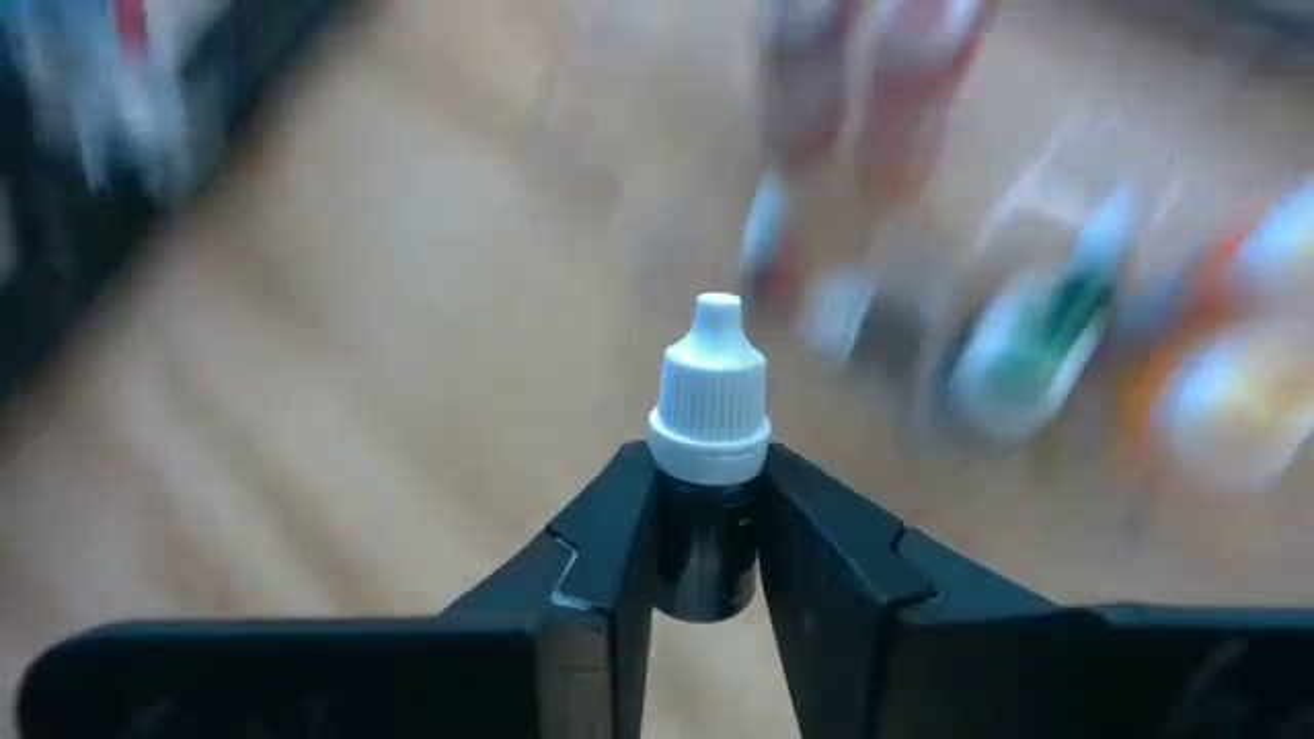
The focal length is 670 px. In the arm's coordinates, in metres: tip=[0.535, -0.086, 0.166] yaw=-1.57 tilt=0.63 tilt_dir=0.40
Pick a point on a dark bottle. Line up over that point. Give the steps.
Dark bottle: pixel (707, 464)
Where the gripper would land: (720, 483)
Gap right in the image ~ 0.001 m
Gap up in the image ~ 0.002 m
Image right, in the arm's axes = (cos(yaw), sin(yaw)) = (cos(-1.57), sin(-1.57)) = (0.001, -1.000)
Image up, in the arm's axes = (-sin(yaw), cos(yaw)) = (1.000, 0.001)
Move = gap right * image right + gap up * image up = 0.001 * (0.001, -1.000) + 0.002 * (1.000, 0.001) = (0.002, -0.001) m
Goal = tip + move = (0.535, -0.086) + (0.002, -0.001) = (0.537, -0.087) m
Length of the move = sqrt(0.002**2 + (-0.001)**2) = 0.002 m
Lined up to begin with (within 0.02 m)? 0.002 < 0.02, so yes
